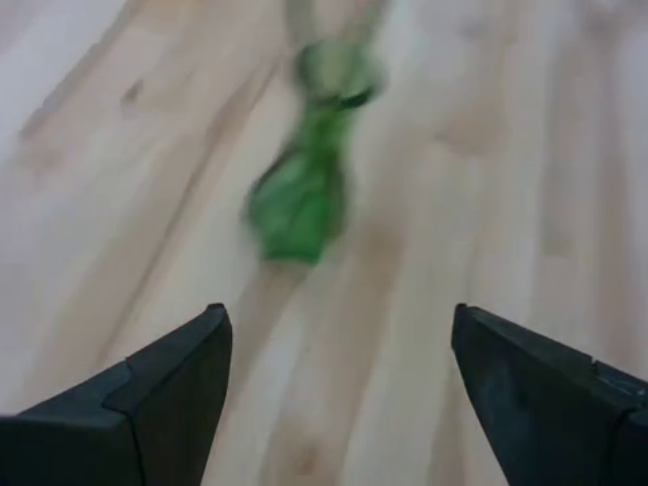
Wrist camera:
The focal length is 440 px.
true distance point (573, 161) to point (14, 223) - 0.40 m
straight-line distance point (49, 299) to point (535, 277) - 0.30 m
more distant of point (334, 199) / point (573, 161) - point (573, 161)
point (535, 277) observed depth - 0.30 m
depth of point (261, 234) - 0.27 m
distance camera to point (537, 249) - 0.31 m
depth to point (49, 299) - 0.23 m
